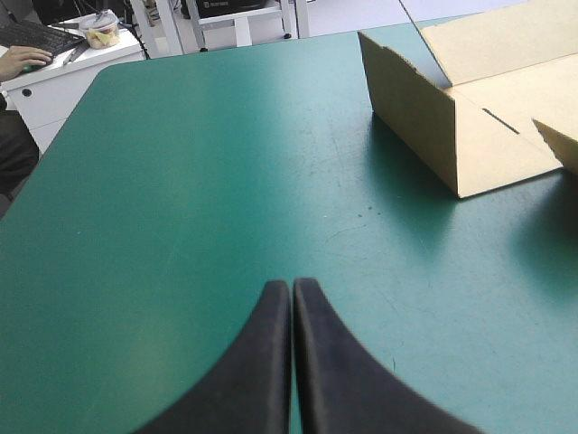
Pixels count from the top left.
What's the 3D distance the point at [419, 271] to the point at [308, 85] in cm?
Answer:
31.9 cm
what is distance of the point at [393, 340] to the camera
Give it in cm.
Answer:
29.5 cm
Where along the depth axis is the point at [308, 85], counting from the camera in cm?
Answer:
57.5 cm
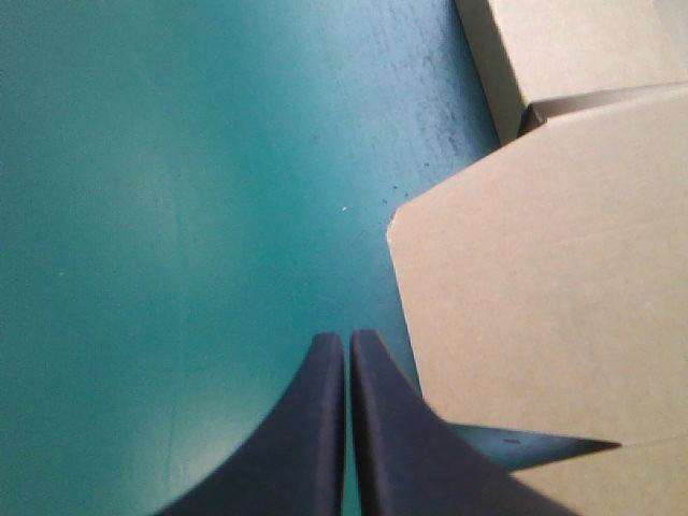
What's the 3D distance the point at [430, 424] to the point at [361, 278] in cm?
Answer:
29.5 cm
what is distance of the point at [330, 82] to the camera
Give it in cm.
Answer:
42.2 cm
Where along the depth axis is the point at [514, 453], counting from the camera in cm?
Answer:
32.6 cm
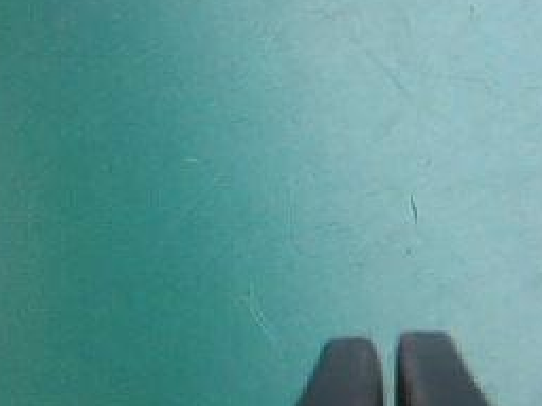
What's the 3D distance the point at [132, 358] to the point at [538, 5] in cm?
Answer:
16.0 cm
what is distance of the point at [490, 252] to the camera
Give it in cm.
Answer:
29.3 cm
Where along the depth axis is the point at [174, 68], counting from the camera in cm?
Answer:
32.6 cm
